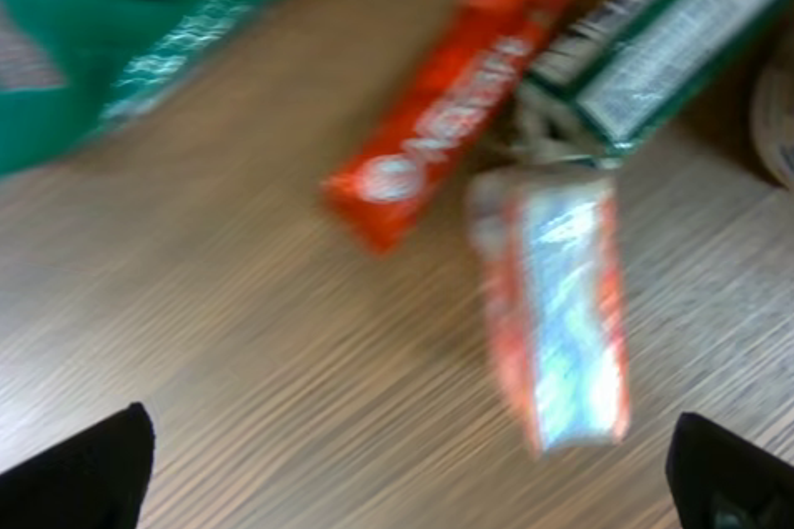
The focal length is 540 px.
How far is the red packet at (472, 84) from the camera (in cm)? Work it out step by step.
Physical size ≈ 2.7 cm
Endpoints: (431, 54), (501, 105)
Apparent size = √((501 − 431)² + (105 − 54)²) = 87 px
Depth = focal length × physical size / apparent size = 540 × 2.7 / 87 = 16.8 cm
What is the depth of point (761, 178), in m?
0.197
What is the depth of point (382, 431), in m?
0.192
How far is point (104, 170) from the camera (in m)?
0.168
